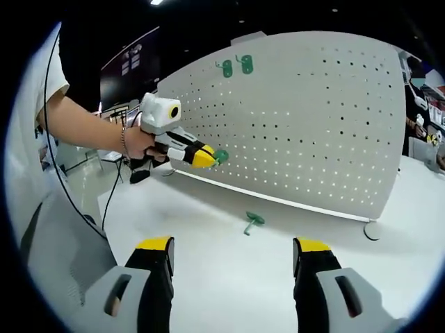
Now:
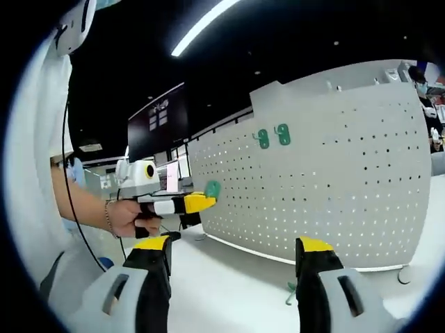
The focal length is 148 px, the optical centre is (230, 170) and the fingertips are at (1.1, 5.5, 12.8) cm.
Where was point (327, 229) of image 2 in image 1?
[297, 172]
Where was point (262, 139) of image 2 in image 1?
[226, 69]
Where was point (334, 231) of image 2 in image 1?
[304, 175]
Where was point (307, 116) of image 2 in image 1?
[273, 49]
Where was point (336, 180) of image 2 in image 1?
[307, 120]
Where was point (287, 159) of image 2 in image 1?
[251, 89]
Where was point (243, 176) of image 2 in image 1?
[206, 104]
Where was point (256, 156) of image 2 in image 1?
[219, 85]
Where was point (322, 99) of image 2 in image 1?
[296, 35]
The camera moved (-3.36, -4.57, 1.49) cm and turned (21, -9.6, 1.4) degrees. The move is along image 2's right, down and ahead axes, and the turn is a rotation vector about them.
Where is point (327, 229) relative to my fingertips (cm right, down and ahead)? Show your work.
In image 1: (297, 172)
Lens distortion: too large to triangulate
Estimated depth ≈ 23.4 cm
Right of the camera ≈ 19.5 cm
Down from the camera ≈ 12.1 cm
Offset = (right, down, depth) − fingertips = (19.5, 12.1, 23.4) − (1.1, 5.5, 12.8) = (18.4, 6.6, 10.6) cm
Between the fingers? no
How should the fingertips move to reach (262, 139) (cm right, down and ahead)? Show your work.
In image 1: (226, 69)
Lens distortion: too large to triangulate
Estimated depth ≈ 32.2 cm
Right of the camera ≈ 7.1 cm
Down from the camera ≈ -6.9 cm
Offset = (right, down, depth) − fingertips = (7.1, -6.9, 32.2) − (1.1, 5.5, 12.8) = (6.0, -12.4, 19.4) cm
Between the fingers? no
